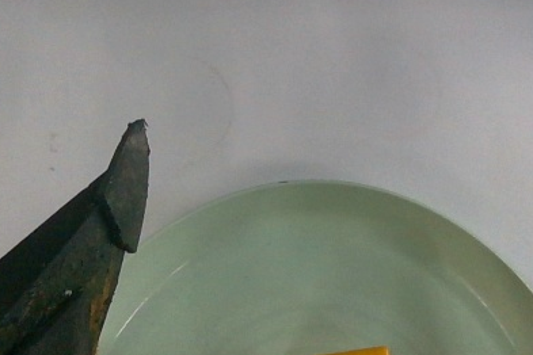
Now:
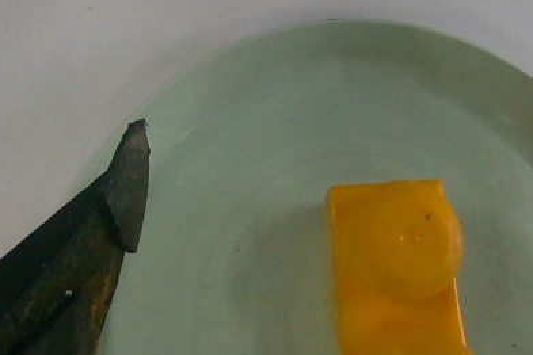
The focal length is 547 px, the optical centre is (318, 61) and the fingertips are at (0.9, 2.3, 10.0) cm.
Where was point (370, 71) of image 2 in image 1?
[321, 229]
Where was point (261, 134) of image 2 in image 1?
[217, 297]
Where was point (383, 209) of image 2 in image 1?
out of view
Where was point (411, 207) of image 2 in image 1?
out of view
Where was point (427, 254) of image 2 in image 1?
out of view
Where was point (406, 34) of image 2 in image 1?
[354, 193]
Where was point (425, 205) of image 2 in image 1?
out of view
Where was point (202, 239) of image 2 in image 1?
out of view
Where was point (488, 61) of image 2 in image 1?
[430, 221]
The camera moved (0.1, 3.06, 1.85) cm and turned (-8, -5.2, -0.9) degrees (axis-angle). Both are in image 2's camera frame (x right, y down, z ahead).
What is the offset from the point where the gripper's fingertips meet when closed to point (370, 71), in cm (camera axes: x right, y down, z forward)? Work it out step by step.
Same point in image 1: (321, 229)
Lens distortion: small
Without the rotation = (321, 229) rotated by (8, 5.2, 0.9) degrees = (368, 149)
Parallax in y = 149 - 71 = 78 px
Pixels from centre = 149 - 61 = 88 px
Depth = (focal length * move down - pixels from centre * move ahead) / parallax = (547 * 3.06 - 88 * 1.85) / 78 = (1673.82 - 162.8) / 78 = 1511.02 / 78 = 19.4 cm
Right of the camera = (x - centre x) * depth / focal length = (370 - 318) * 19.4 / 547 = 1.8 cm
Down from the camera = (y - centre y) * depth / focal length = (71 - 61) * 19.4 / 547 = 0.4 cm
Offset = (right, down, depth) - fingertips = (1.8, 0.4, 19.4) - (0.9, 2.3, 10.0) = (0.9, -1.9, 9.4) cm
Between the fingers? no
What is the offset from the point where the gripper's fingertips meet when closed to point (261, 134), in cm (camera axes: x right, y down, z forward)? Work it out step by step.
Same point in image 1: (217, 297)
Lens distortion: small
Without the rotation = (217, 297) rotated by (8, 5.2, 0.9) degrees = (268, 208)
Parallax in y = 208 - 134 = 74 px
Pixels from centre = 208 - 61 = 147 px
Depth = (focal length * move down - pixels from centre * move ahead) / parallax = (547 * 3.06 - 147 * 1.85) / 74 = (1673.82 - 271.95) / 74 = 1401.87 / 74 = 18.9 cm
Right of the camera = (x - centre x) * depth / focal length = (261 - 318) * 18.9 / 547 = -2.0 cm
Down from the camera = (y - centre y) * depth / focal length = (134 - 61) * 18.9 / 547 = 2.5 cm
Offset = (right, down, depth) - fingertips = (-2.0, 2.5, 18.9) - (0.9, 2.3, 10.0) = (-2.9, 0.2, 8.9) cm
Between the fingers? no
